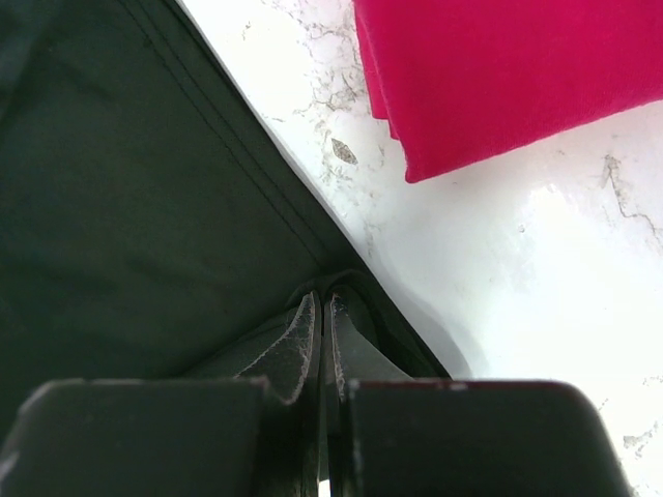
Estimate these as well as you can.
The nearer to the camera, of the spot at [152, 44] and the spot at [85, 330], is the spot at [152, 44].
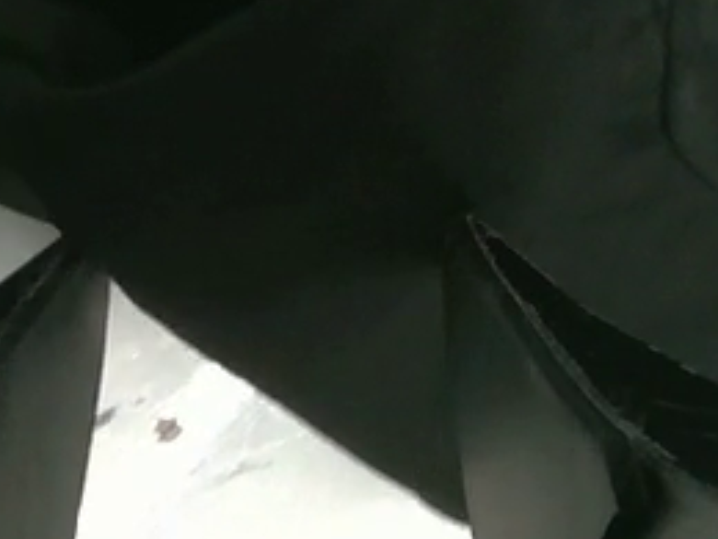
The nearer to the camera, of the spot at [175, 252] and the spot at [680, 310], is the spot at [175, 252].
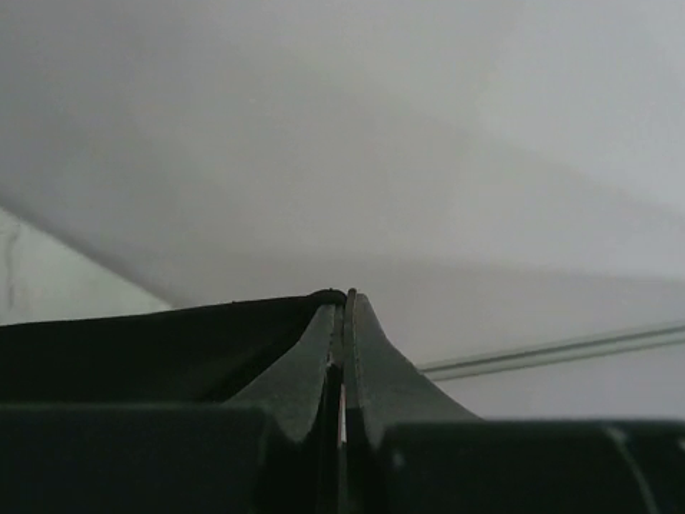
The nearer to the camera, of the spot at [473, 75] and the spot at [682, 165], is the spot at [473, 75].
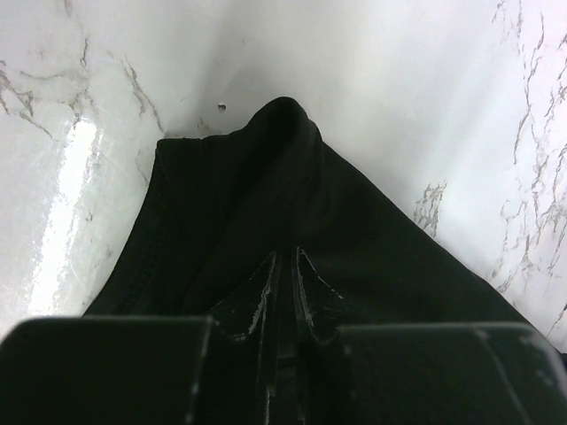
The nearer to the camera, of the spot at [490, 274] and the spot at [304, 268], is the spot at [304, 268].
